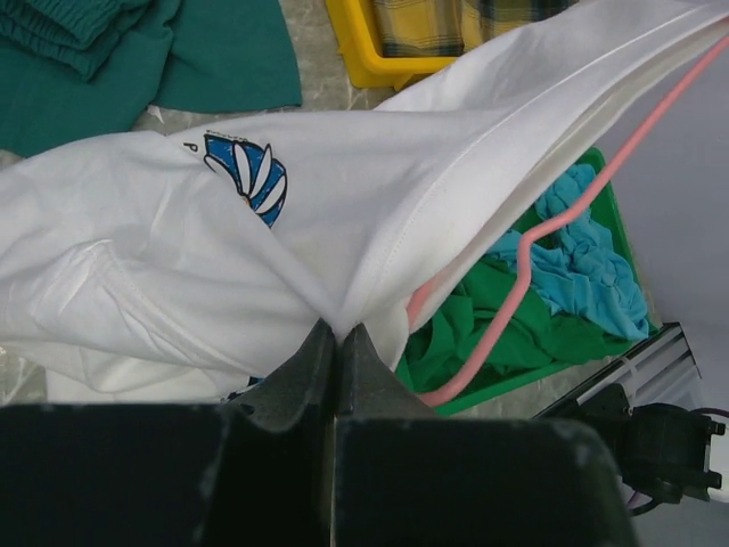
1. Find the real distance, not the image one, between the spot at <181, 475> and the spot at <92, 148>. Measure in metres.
0.284 m
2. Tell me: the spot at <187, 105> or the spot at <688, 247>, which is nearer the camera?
the spot at <187, 105>
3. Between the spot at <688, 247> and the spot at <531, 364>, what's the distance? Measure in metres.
0.387 m
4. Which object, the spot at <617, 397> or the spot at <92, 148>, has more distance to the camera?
the spot at <617, 397>
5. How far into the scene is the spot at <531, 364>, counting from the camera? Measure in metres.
0.432 m
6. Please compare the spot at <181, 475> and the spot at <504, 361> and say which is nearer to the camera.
the spot at <181, 475>
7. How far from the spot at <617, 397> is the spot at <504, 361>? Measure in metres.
0.266 m
